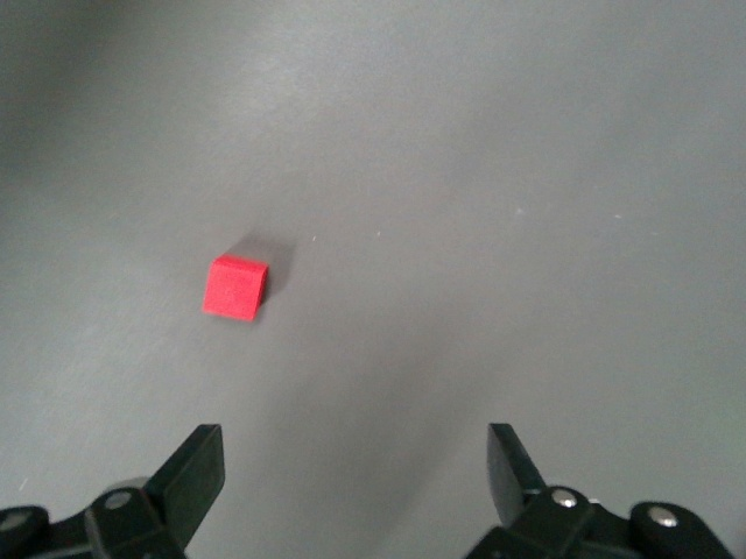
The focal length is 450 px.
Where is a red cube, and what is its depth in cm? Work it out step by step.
Position in the image: (234, 288)
Edge pixels: (208, 281), (261, 293)
Span in pixels = √((261 − 208)² + (293 − 281)²) = 54 px
Real span ≈ 3.7 cm
Depth = focal length × real span ÷ span in pixels = 450 × 3.7 ÷ 54 = 30.8 cm
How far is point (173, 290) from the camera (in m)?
0.34
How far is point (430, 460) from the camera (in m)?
0.39
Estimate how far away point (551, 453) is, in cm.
39.7
